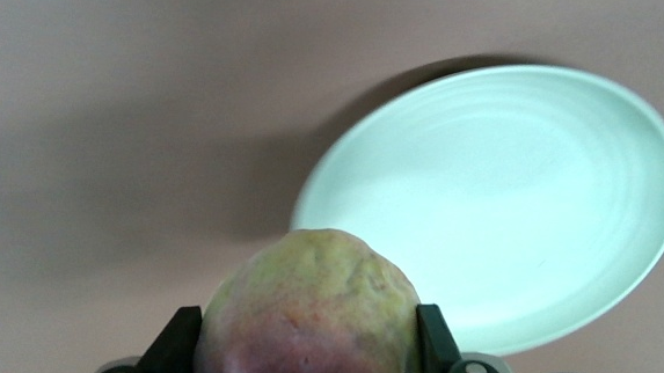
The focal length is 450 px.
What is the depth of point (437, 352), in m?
0.121
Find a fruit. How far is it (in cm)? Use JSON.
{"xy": [308, 342], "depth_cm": 12.1}
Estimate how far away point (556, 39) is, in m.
0.227
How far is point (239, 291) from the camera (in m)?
0.138
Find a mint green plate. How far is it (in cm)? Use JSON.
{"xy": [519, 188], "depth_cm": 27.0}
